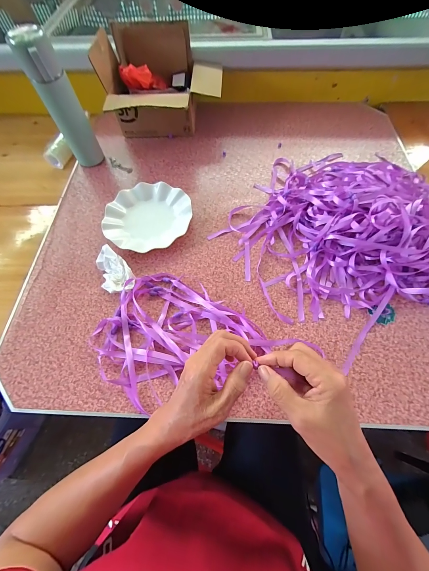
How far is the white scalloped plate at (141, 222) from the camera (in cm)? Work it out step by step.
Edges: (103, 216), (192, 216)
Real size ≈ 19.2 cm
Size in the image = 192 - 103 = 89 px
Focal length ≈ 240 px
Distance from the camera = focal length * real size / size in the image = 240 * 19.2 / 89 = 51.8 cm
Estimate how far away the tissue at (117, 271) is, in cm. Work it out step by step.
Edges: (102, 246), (134, 277)
Real size ≈ 8.7 cm
Size in the image = sqrt((134 - 102)^2 + (277 - 246)^2) = 45 px
Distance from the camera = focal length * real size / size in the image = 240 * 8.7 / 45 = 46.4 cm
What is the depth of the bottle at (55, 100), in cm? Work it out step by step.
Edges: (18, 25), (100, 164)
Real size ≈ 34.8 cm
Size in the image = sqrt((100 - 18)^2 + (164 - 25)^2) = 161 px
Distance from the camera = focal length * real size / size in the image = 240 * 34.8 / 161 = 51.9 cm
